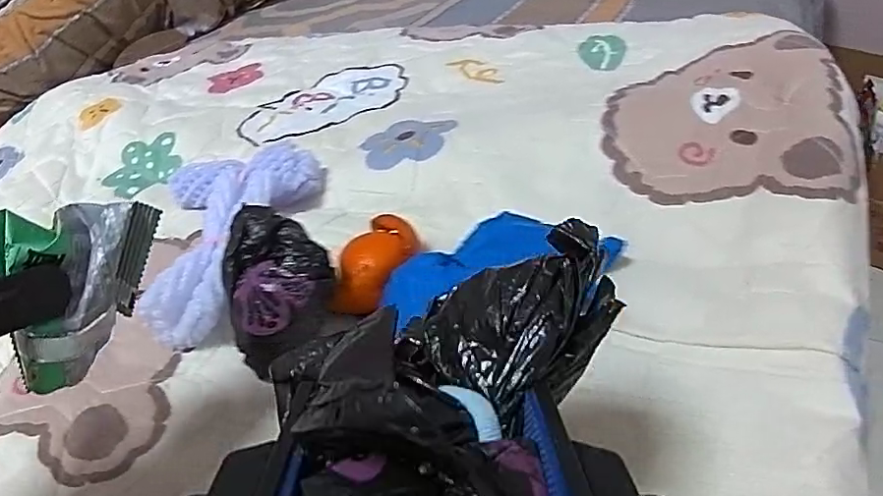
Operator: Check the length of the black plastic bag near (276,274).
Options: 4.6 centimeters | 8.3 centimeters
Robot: 8.3 centimeters
